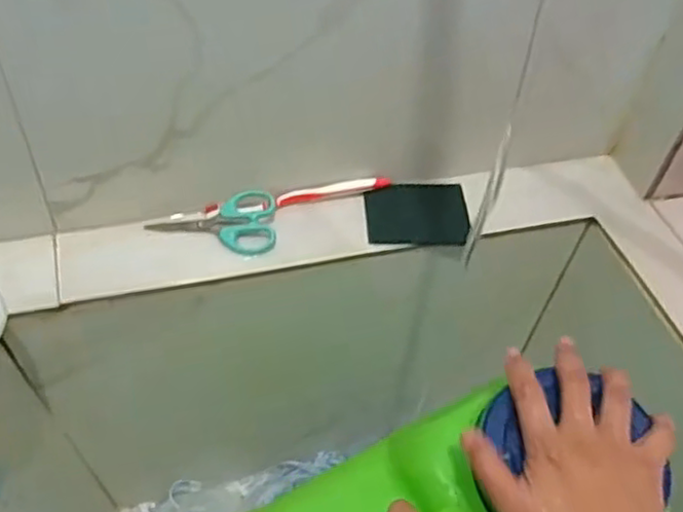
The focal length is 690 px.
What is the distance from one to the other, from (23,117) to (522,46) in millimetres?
455

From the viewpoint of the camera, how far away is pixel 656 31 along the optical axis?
0.67 m

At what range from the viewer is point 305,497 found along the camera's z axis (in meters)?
0.48

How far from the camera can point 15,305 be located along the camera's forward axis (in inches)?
22.93

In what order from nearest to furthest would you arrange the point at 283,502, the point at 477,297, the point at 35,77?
the point at 283,502
the point at 35,77
the point at 477,297

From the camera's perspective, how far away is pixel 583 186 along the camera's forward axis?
0.75 m

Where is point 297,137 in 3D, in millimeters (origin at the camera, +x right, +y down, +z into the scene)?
(-43, -115, 668)

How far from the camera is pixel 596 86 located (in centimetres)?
70.2

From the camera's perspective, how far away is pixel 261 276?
659 mm

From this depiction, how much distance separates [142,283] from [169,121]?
0.15m

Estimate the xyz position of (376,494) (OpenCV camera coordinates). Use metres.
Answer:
(0.024, 0.163, 0.474)

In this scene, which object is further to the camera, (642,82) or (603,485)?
(642,82)

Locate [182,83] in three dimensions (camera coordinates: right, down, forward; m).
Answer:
(-0.130, -0.140, 0.565)

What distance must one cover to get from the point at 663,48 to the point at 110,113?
1.710 feet

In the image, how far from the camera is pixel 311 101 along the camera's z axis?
2.135ft

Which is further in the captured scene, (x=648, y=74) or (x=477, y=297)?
(x=477, y=297)

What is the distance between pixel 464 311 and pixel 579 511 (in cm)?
51.9

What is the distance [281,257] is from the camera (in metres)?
0.65

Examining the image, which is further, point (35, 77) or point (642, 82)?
point (642, 82)

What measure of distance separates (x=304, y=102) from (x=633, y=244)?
354 mm

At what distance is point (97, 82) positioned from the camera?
21.85 inches

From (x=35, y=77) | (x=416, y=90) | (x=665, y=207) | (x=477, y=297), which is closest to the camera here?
(x=35, y=77)

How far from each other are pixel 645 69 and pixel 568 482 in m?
0.46
